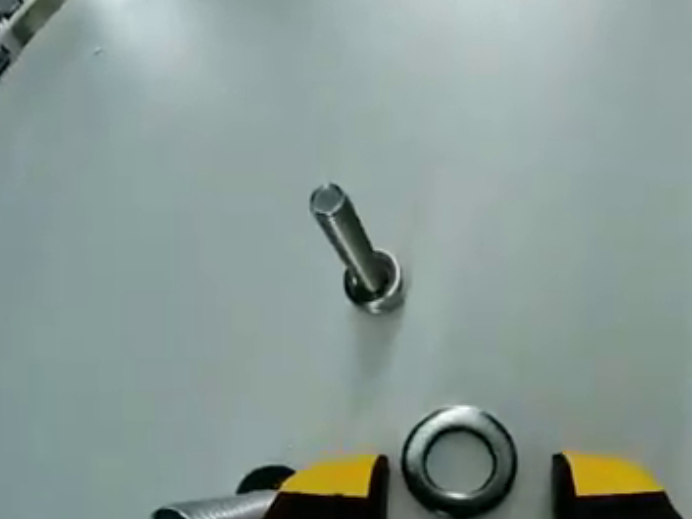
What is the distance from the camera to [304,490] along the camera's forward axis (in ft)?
0.281

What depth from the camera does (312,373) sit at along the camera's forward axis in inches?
5.70

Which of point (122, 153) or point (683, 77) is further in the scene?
point (122, 153)

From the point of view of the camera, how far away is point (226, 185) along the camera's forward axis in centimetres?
19.6

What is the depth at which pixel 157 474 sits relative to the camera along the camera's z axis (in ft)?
0.479

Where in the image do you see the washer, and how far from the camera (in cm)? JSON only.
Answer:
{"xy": [459, 459], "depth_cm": 11.8}

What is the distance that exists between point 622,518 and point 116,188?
0.916 feet

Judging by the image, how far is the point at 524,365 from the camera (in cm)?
12.4

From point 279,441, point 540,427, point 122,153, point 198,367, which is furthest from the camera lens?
point 122,153

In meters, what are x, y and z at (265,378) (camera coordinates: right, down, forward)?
(-0.032, 0.043, 0.149)

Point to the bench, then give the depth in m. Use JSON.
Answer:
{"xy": [555, 147], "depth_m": 0.156}

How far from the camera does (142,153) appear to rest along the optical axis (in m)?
0.233

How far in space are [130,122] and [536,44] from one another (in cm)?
26.7

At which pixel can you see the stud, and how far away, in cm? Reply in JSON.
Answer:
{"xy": [355, 245], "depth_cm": 11.0}

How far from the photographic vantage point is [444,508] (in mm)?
110

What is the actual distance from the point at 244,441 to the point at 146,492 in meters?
0.061

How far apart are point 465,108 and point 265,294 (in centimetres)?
12.0

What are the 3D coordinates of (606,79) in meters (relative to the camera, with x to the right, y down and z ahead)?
(0.125, -0.095, 0.165)

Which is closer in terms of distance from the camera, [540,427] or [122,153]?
[540,427]

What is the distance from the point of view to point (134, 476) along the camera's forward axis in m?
0.149
